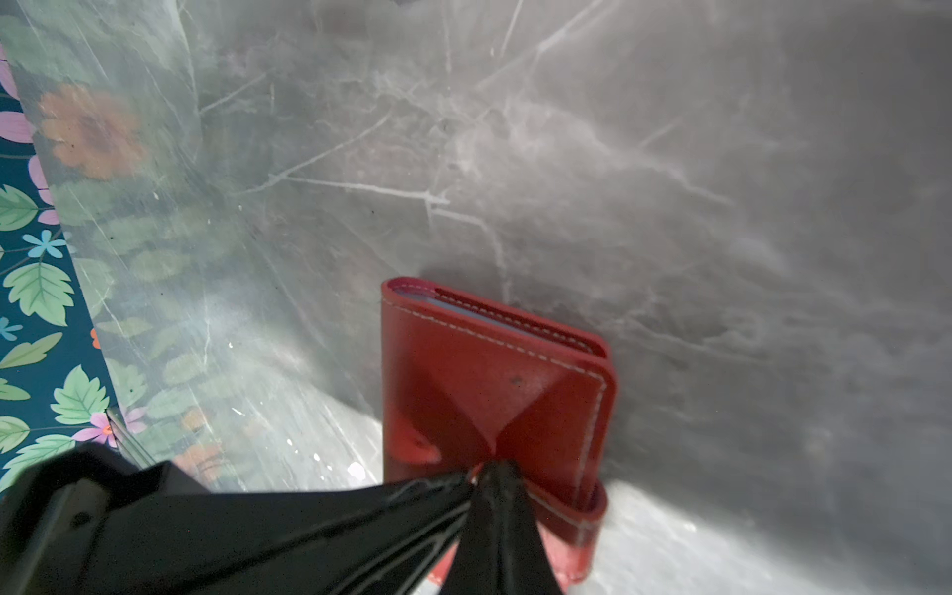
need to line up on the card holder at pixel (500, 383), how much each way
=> 0.1 inches right, then 1.1 inches up
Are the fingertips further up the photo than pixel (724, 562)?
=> yes
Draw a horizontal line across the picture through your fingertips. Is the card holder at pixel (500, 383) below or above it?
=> above
